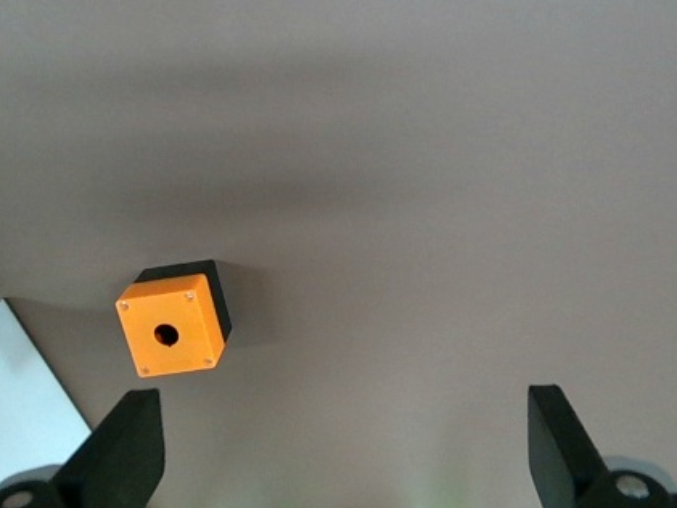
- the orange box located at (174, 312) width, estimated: 91 millimeters.
